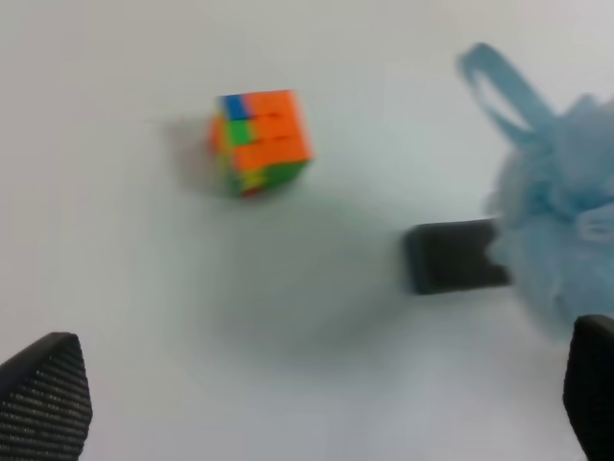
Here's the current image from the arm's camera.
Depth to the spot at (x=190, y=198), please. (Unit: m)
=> approx. 0.447m
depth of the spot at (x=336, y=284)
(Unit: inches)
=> approx. 18.1in
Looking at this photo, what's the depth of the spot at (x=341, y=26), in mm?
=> approx. 527mm
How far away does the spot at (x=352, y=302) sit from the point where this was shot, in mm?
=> approx. 460mm
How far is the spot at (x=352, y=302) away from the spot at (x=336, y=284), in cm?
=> approx. 1.9cm
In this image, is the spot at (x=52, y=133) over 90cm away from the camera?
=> no
